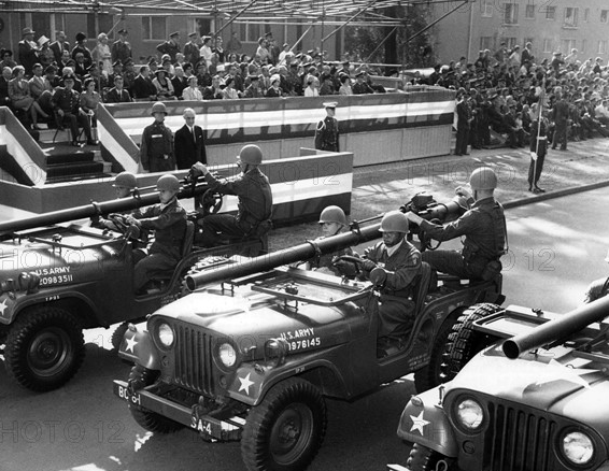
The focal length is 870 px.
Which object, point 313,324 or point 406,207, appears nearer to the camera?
point 313,324

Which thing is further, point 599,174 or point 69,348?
point 599,174

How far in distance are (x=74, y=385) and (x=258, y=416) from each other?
3013mm

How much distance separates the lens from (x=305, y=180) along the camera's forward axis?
15.0 meters

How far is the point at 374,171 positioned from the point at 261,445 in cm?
1518

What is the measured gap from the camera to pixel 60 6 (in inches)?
813

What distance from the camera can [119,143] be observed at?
15.7 m

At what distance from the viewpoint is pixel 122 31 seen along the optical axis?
23150 mm

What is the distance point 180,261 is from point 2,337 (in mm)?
1986

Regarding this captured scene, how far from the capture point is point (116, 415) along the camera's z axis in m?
7.86

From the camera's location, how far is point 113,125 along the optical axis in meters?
15.7

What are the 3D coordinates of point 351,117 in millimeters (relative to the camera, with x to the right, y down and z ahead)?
(1131, -2849, 21157)

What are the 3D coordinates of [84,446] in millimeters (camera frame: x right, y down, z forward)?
(-1825, 1754, 7236)

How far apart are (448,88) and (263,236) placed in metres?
17.4

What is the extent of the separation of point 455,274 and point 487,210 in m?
0.76

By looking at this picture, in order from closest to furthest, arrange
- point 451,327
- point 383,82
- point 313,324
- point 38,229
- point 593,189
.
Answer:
1. point 313,324
2. point 451,327
3. point 38,229
4. point 593,189
5. point 383,82

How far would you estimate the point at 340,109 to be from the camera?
2083 cm

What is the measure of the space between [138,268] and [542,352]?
463cm

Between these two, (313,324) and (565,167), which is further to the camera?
(565,167)

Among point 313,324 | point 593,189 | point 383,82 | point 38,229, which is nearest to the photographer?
point 313,324

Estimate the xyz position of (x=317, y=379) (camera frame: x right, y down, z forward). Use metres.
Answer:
(0.11, 1.15, 7.00)

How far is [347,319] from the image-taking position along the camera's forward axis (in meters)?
6.98

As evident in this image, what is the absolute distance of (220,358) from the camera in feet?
21.2
